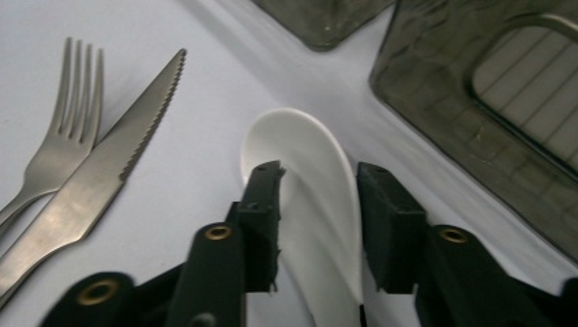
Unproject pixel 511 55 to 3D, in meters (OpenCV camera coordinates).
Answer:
(0.107, -0.052, 0.141)

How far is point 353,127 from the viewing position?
0.127 metres

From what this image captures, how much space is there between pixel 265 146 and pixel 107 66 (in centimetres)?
10.0

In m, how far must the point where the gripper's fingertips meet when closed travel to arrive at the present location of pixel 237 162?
0.030

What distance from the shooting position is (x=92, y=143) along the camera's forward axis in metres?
0.123

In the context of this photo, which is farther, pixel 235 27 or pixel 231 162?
pixel 235 27

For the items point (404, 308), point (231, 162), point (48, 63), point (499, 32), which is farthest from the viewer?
point (48, 63)

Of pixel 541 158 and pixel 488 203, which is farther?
pixel 488 203

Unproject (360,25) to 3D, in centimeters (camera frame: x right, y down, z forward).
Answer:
(3.5, -6.8, 14.6)

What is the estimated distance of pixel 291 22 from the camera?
142 mm

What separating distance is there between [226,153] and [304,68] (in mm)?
55

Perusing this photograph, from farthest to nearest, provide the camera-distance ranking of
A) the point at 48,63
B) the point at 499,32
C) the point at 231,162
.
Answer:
the point at 48,63 → the point at 231,162 → the point at 499,32

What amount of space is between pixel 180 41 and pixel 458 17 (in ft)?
0.410

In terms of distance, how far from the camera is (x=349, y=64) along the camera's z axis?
0.141 meters

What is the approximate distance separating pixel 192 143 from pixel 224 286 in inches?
3.41

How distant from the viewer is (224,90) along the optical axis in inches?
5.39

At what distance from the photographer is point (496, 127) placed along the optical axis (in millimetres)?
92

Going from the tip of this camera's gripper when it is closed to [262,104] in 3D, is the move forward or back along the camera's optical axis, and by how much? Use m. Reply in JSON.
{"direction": "forward", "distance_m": 0.021}

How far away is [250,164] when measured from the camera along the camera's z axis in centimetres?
10.9

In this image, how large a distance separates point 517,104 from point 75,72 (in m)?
0.188

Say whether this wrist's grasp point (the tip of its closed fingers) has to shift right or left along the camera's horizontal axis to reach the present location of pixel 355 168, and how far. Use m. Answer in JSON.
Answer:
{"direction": "right", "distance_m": 0.018}

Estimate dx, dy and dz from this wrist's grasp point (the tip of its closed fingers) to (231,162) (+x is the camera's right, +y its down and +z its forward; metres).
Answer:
(-0.032, -0.007, 0.008)

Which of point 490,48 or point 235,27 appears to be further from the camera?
point 235,27

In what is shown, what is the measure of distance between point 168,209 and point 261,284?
0.063m

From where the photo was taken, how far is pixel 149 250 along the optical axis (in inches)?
4.29

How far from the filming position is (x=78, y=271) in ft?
0.350

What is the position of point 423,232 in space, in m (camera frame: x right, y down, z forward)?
(0.030, 0.015, 0.065)
